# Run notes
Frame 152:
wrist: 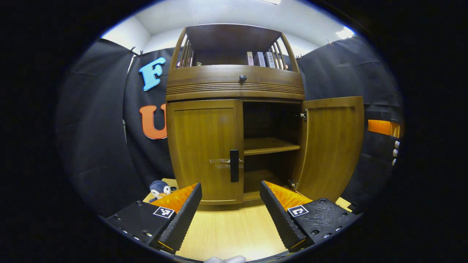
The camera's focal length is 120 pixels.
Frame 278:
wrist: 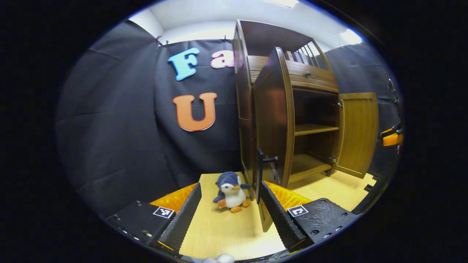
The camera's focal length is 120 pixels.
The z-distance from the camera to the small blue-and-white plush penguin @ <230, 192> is 40.2 cm.
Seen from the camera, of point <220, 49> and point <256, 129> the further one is point <220, 49>.
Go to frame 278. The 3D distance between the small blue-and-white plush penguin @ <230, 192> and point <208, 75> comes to 83.2 cm.
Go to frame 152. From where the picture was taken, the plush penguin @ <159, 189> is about 36.1 cm away.
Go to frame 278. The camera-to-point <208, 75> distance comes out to 74.3 cm.
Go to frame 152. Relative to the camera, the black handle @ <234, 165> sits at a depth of 38.4 cm.
